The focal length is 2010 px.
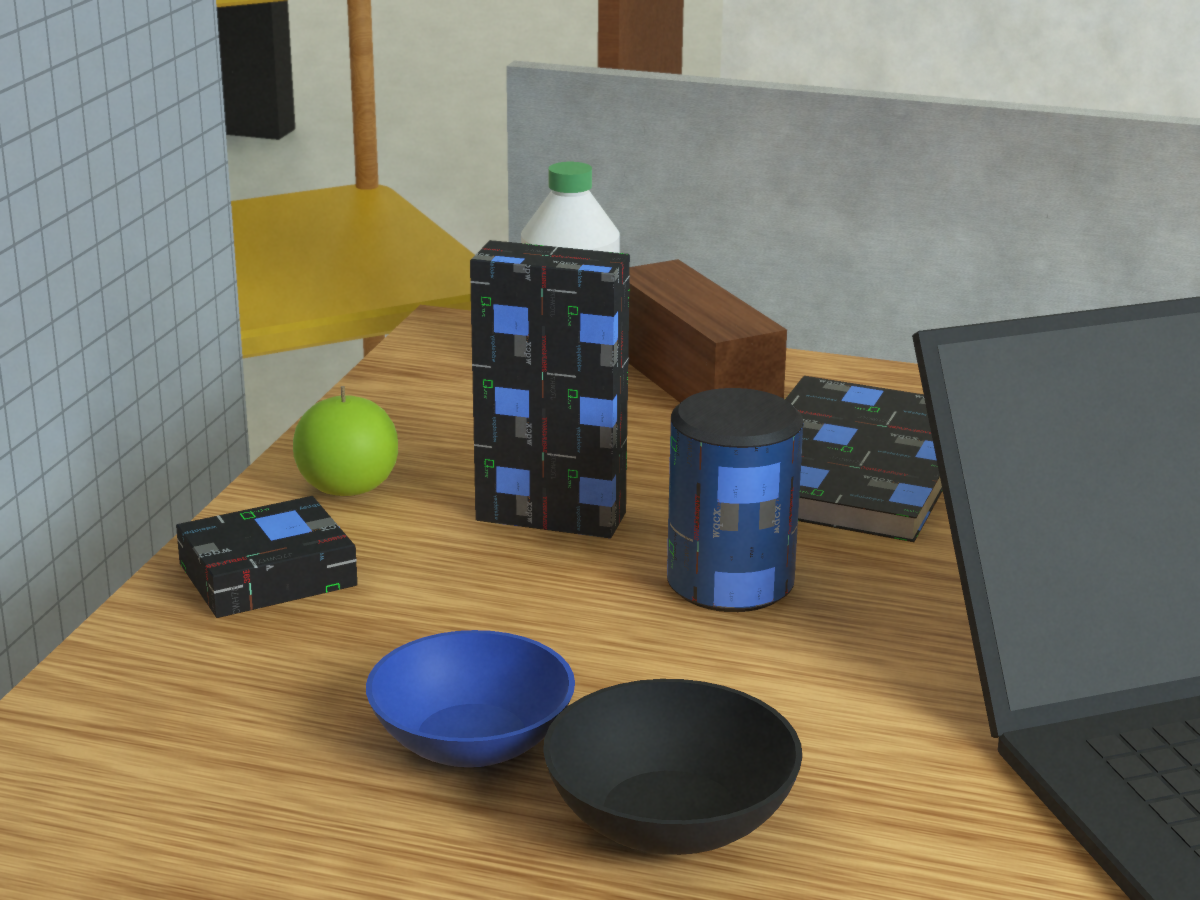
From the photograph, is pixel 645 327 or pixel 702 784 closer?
pixel 702 784

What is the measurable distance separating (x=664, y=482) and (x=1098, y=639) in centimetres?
34.5

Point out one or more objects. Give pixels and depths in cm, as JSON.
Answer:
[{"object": "bowl", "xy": [672, 763], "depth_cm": 99.2}, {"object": "block", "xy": [700, 334], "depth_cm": 135.8}]

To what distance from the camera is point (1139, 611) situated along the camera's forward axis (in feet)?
3.42

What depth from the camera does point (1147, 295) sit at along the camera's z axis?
1.65 m

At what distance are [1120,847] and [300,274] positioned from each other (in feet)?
4.69

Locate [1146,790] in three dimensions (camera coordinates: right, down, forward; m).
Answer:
(0.262, 0.163, 0.963)

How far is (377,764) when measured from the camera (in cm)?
100.1

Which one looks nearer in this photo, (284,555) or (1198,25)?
(284,555)

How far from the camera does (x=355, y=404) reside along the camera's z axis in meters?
1.25

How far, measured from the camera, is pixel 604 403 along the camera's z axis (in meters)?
1.18

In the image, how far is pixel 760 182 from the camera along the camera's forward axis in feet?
5.61

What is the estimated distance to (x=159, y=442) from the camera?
5.034ft

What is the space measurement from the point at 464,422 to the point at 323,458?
15.9cm

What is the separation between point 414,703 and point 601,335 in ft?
0.84

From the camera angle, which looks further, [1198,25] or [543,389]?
[1198,25]

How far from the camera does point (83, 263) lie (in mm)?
1392

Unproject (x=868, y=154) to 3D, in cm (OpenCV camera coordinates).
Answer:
(22.3, -24.6, 167.1)
